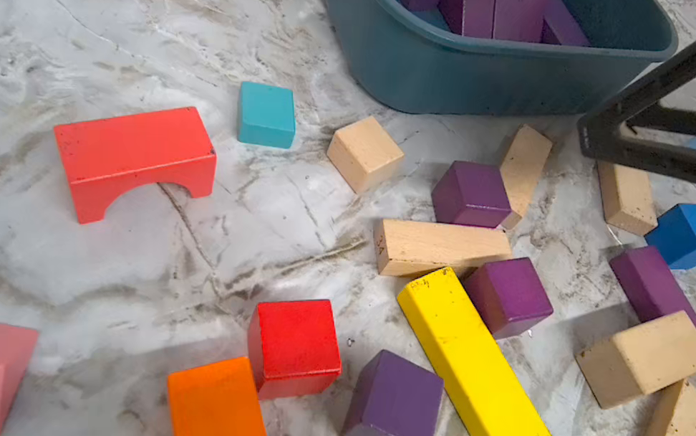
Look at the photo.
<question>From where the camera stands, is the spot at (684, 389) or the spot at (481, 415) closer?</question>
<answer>The spot at (481, 415)</answer>
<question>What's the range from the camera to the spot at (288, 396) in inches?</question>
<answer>7.7 inches</answer>
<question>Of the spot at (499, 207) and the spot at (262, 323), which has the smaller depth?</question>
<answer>The spot at (262, 323)</answer>
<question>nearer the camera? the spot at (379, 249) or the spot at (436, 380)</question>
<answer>The spot at (436, 380)</answer>
